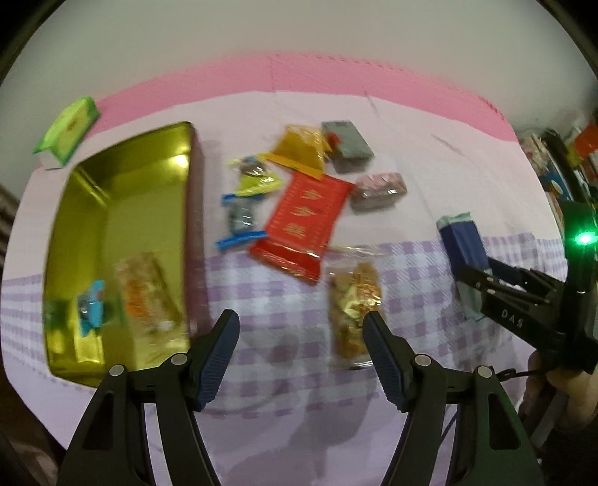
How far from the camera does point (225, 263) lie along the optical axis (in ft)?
0.608

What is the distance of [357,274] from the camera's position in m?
0.176

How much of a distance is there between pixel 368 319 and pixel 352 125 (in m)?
0.211

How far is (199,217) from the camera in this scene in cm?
18.0

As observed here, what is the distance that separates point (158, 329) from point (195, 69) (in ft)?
1.407

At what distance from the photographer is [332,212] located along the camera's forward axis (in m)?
0.196

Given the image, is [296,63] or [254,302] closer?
[254,302]

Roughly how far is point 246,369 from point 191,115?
1.008ft

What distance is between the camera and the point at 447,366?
16.8 centimetres

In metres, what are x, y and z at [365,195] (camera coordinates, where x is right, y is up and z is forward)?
(0.056, 0.049, 0.185)

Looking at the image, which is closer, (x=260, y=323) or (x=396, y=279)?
(x=260, y=323)

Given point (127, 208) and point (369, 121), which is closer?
point (127, 208)

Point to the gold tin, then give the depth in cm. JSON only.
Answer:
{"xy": [112, 209], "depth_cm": 19.1}

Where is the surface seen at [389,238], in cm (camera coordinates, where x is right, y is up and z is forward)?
(8.4, 1.4, 20.6)

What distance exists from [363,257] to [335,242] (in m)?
0.028

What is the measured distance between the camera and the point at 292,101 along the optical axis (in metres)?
0.263

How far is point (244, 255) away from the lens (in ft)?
0.619

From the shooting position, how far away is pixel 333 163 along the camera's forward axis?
0.739 feet
